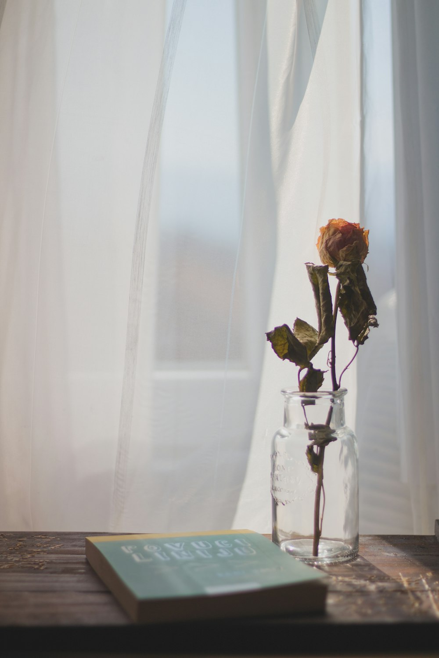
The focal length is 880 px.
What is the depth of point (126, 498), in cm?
102.2
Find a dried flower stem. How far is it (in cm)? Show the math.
Location: (320, 449)
Edge pixels: (314, 556), (338, 284)
Span in pixels = sqrt((338 - 314)^2 + (556 - 284)^2) = 273 px
True span: about 23.5 cm
Depth = focal length * true span / span in pixels = 880 * 23.5 / 273 = 75.8 cm
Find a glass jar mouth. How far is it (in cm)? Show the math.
Location: (314, 395)
Edge pixels: (282, 393), (345, 394)
Span in pixels = sqrt((345 - 282)^2 + (394 - 393)^2) = 63 px
True span: about 5.5 cm
Depth = focal length * true span / span in pixels = 880 * 5.5 / 63 = 76.8 cm
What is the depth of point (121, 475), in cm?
102.1
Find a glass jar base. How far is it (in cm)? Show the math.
Location: (324, 551)
Edge pixels: (280, 547), (357, 555)
Span in pixels = sqrt((357 - 280)^2 + (555 - 547)^2) = 77 px
True span: about 6.8 cm
Depth = focal length * true span / span in pixels = 880 * 6.8 / 77 = 77.7 cm
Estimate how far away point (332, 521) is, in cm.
79.1
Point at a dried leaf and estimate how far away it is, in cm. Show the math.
Location: (321, 303)
Edge pixels: (318, 265), (324, 344)
Span in pixels = sqrt((324 - 318)^2 + (344 - 265)^2) = 79 px
True span: about 6.9 cm
Depth = focal length * true span / span in pixels = 880 * 6.9 / 79 = 76.9 cm
